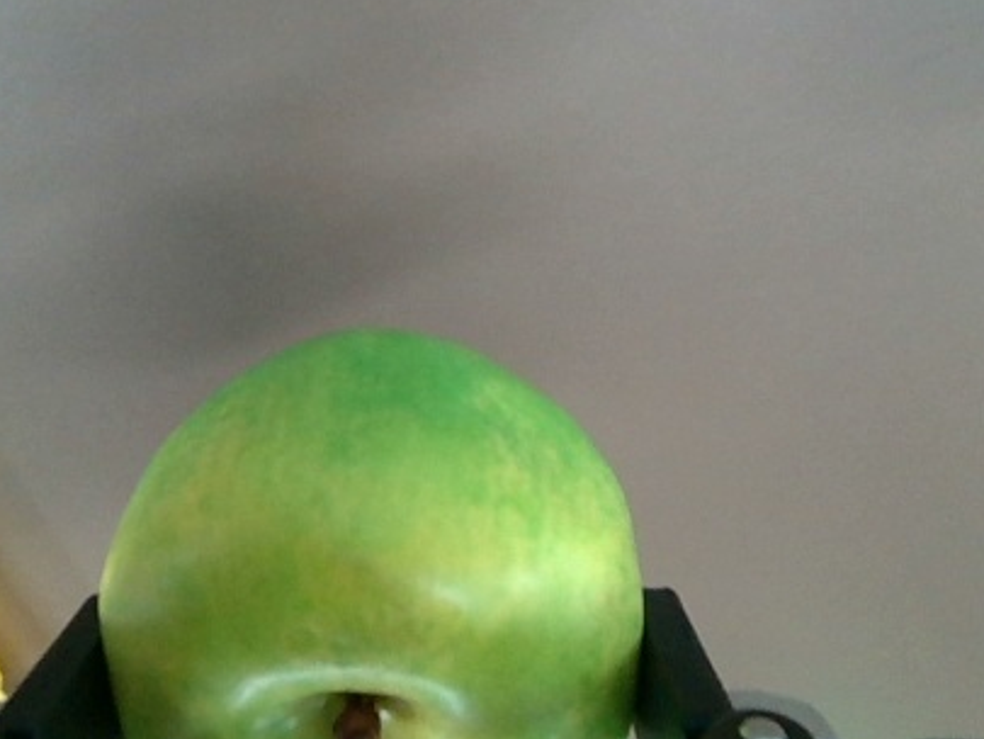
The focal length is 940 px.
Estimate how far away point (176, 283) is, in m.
0.41
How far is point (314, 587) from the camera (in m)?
0.11
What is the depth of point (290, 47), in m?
0.36
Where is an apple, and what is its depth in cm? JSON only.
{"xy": [372, 618], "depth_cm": 11.4}
